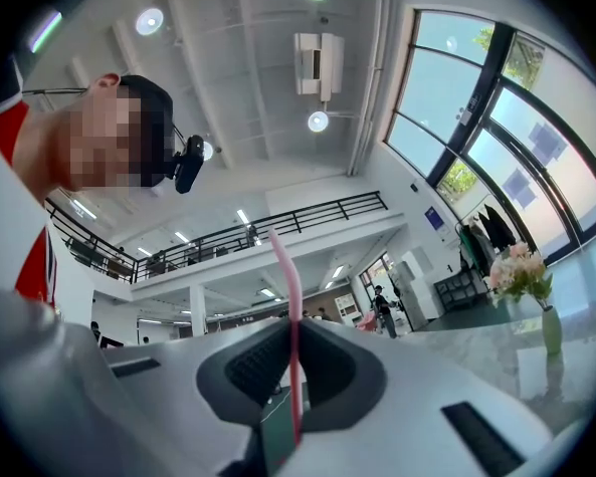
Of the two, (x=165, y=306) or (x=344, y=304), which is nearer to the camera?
(x=165, y=306)

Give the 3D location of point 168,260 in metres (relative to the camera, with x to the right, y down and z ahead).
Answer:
(-3.958, 0.656, 3.767)

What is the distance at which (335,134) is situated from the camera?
4.586 metres

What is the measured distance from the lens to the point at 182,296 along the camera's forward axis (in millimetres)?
4153

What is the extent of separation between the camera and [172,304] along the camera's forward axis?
457.4 centimetres

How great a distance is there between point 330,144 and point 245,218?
4.513 m

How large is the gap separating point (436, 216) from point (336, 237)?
92.45 inches

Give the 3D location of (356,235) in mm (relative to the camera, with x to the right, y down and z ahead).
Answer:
(1376, -74, 3447)

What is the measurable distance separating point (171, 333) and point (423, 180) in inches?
485.24

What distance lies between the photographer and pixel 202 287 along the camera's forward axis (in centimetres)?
315.8

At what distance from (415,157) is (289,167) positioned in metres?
3.814

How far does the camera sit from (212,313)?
20.974 feet

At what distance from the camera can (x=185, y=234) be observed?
19.975 feet

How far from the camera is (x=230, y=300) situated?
18.235 feet

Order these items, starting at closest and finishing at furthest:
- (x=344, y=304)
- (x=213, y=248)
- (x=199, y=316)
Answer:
(x=199, y=316) → (x=213, y=248) → (x=344, y=304)

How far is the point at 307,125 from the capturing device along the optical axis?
4212 millimetres

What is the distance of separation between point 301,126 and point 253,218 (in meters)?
4.131

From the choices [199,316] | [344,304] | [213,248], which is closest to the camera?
[199,316]

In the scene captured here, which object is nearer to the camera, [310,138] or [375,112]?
[375,112]

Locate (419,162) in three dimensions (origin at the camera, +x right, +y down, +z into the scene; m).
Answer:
(2.965, -1.884, 2.905)

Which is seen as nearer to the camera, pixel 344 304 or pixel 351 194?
pixel 351 194

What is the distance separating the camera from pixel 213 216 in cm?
582.6

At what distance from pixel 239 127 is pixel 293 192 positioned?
2728mm
